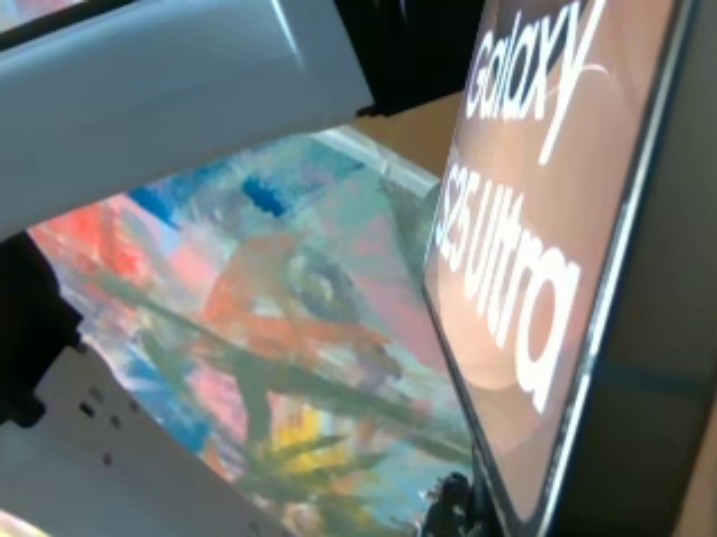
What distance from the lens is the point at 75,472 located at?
0.338 metres

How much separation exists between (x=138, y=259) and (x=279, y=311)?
0.206 m

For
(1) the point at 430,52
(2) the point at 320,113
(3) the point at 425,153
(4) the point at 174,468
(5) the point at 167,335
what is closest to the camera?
(1) the point at 430,52

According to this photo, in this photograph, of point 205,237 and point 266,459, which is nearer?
point 205,237

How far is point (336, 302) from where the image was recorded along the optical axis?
1.067 metres

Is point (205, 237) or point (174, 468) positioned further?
point (205, 237)

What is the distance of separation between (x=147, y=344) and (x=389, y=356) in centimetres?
38.3

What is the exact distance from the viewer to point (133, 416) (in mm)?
372

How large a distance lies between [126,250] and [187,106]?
0.867 metres

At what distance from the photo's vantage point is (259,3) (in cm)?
23.1

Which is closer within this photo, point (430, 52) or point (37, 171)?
point (430, 52)

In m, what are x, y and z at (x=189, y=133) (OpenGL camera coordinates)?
(-0.054, 0.045, -0.253)

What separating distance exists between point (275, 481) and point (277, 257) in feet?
1.872

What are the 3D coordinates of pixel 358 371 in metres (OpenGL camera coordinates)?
(0.004, -0.162, -1.160)

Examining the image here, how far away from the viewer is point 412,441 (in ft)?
4.101

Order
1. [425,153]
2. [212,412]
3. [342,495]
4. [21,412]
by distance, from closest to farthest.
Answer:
[21,412]
[425,153]
[212,412]
[342,495]

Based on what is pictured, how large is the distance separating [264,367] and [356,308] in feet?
0.713

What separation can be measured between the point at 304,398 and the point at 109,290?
0.341m

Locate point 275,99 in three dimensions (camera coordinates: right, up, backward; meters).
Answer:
(-0.026, 0.054, -0.242)

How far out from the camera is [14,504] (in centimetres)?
33.0

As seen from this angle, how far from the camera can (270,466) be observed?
1386 millimetres

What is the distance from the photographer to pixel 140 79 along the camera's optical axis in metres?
0.248

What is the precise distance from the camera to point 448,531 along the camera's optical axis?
0.077m
